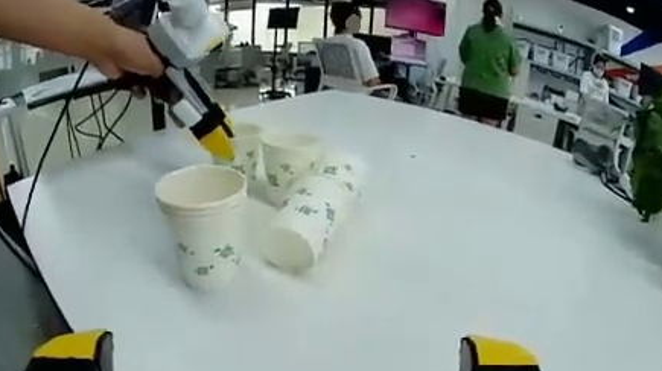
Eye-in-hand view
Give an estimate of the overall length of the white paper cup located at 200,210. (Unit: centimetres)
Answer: ~11.0 centimetres.
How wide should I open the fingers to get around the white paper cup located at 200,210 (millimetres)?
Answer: ~58 millimetres.
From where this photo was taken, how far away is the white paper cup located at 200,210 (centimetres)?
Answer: ~23.2 centimetres.
